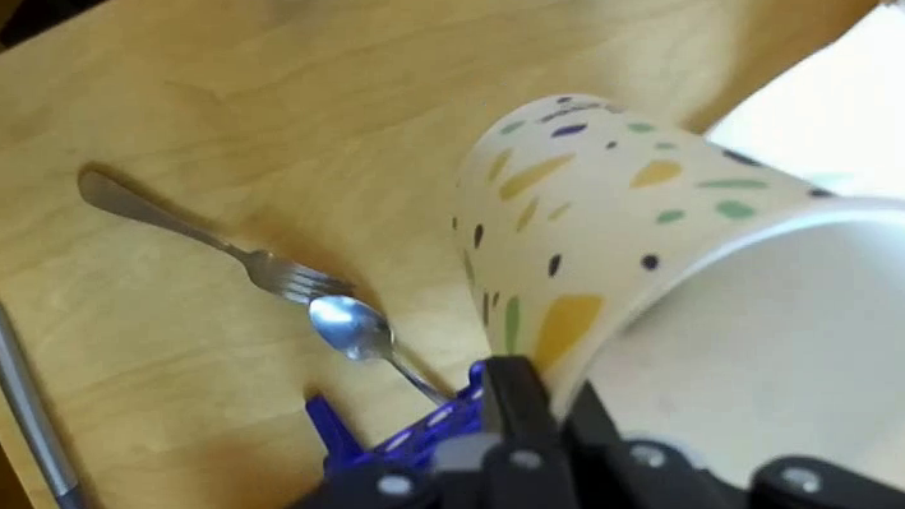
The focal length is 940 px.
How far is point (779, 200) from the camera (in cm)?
15.2
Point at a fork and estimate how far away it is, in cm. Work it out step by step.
Location: (287, 278)
Edges: (78, 183), (327, 295)
Apparent span = sqrt((327 - 78)^2 + (295 - 183)^2) = 273 px
Real span ≈ 19.6 cm
Depth = focal length * real span / apparent span = 940 * 19.6 / 273 = 67.5 cm
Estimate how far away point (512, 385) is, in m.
0.15
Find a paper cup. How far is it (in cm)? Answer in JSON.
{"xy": [786, 320], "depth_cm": 19.8}
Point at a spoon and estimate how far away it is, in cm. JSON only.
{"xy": [355, 329], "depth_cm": 64.6}
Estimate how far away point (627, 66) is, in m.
0.58
